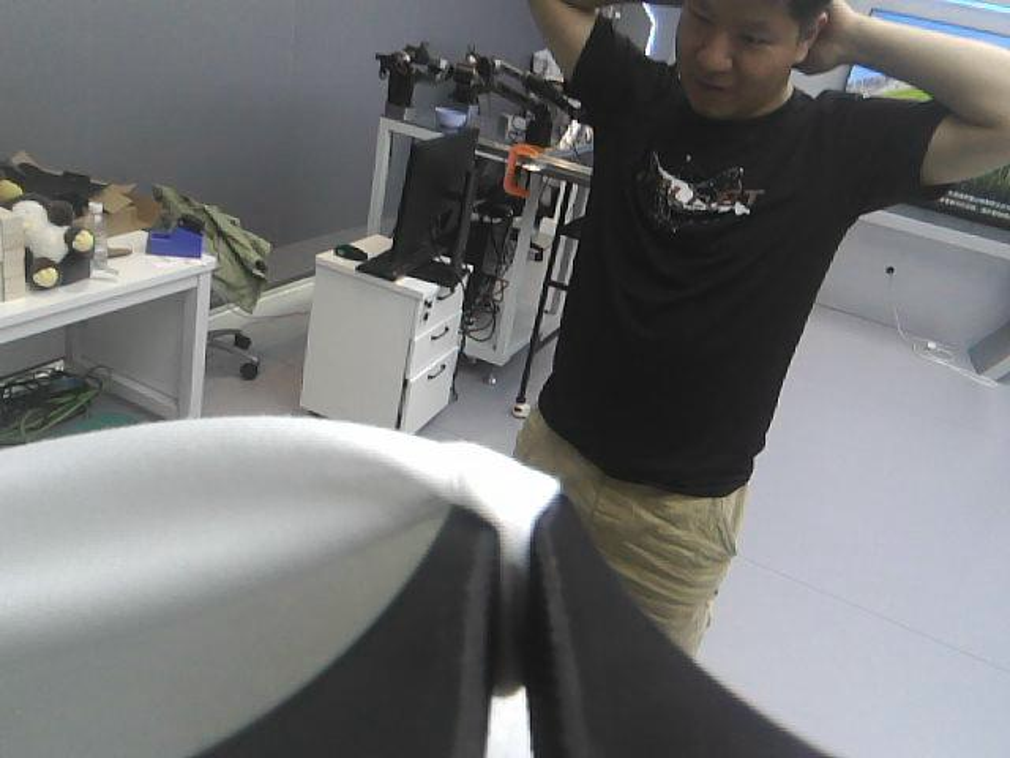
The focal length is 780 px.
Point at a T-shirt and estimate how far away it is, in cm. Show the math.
Location: (717, 220)
Endpoints: (668, 489), (762, 116)
Size in pixels = sqrt((762 - 668)^2 + (489 - 116)^2) = 385 px
Real size ≈ 50.2 cm
Distance from the camera = focal length * real size / size in pixels = 780 * 50.2 / 385 = 101.7 cm
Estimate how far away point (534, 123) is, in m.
3.03
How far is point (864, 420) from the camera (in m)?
3.82
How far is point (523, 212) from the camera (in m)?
3.28
